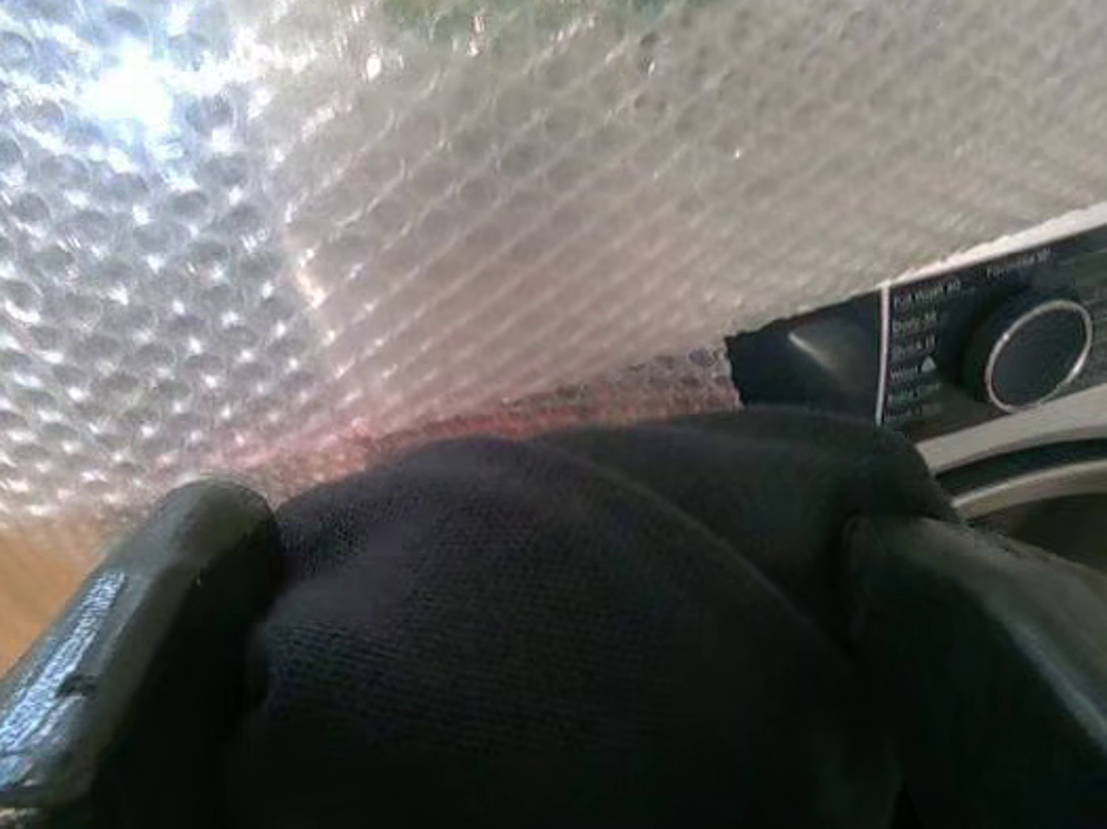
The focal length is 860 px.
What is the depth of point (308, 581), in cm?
8.6
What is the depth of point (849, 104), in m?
0.178
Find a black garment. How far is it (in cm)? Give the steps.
Position in the image: (560, 722)
Opposite edges: (253, 685), (857, 685)
Size in the image = 857 - 253 = 604 px
Actual size ≈ 6.2 cm
Depth = focal length × actual size / size in the image = 860 × 6.2 / 604 = 8.8 cm
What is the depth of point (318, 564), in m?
0.089
